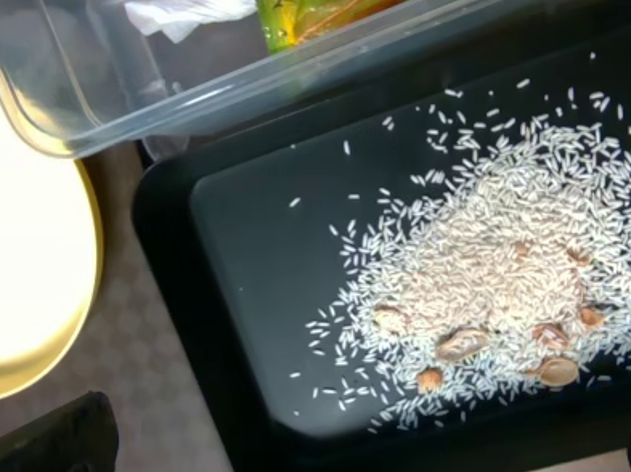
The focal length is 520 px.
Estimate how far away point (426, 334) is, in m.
0.270
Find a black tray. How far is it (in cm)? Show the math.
Pixel: (227, 236)
Endpoints: (431, 56), (532, 470)
Size in pixels = √((532 - 431)² + (470 - 56)²) = 426 px
Physical size ≈ 20.2 cm
Distance from the camera = focal length × physical size / size in pixels = 520 × 20.2 / 426 = 24.7 cm
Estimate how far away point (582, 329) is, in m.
0.261
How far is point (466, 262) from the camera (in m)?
0.259
